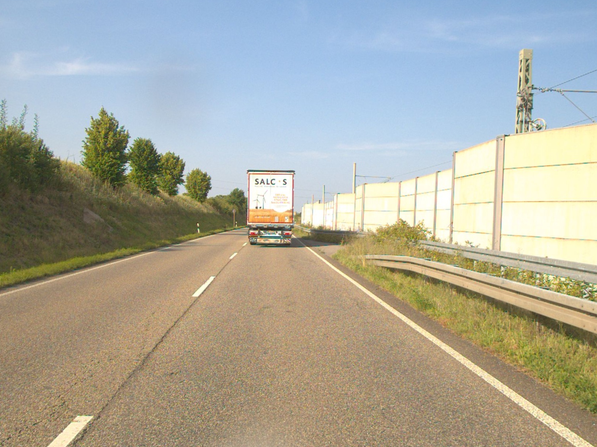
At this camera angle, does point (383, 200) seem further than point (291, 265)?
Yes

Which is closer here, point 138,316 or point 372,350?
point 372,350

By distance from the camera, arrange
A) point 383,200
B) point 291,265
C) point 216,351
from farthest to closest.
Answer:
point 383,200 > point 291,265 > point 216,351

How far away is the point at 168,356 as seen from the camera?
707 cm

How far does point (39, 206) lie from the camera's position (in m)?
28.8

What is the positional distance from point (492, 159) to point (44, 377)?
18.2m

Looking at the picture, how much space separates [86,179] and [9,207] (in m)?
23.0

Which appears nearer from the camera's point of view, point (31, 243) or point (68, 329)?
point (68, 329)

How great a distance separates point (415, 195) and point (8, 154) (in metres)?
24.2

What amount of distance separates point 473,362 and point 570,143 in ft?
43.1

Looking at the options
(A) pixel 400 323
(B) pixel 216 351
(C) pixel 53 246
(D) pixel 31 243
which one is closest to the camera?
(B) pixel 216 351

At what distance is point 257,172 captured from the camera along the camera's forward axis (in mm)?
33964

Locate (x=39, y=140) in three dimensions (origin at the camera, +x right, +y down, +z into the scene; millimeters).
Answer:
(-13932, -4270, 33891)

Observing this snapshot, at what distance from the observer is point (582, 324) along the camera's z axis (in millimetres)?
6794

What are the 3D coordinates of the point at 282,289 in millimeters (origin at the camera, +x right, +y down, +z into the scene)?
(-357, 1377, 14025)

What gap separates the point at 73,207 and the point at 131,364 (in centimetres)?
2932

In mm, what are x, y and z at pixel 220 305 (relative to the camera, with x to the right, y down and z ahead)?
(-1382, 1384, 11240)

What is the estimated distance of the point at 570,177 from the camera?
18168 millimetres

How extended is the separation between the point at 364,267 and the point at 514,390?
41.0 ft

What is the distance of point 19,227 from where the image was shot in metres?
23.7

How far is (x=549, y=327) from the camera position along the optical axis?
8358 mm

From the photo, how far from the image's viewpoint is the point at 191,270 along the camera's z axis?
18.5m

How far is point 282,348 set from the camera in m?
7.66
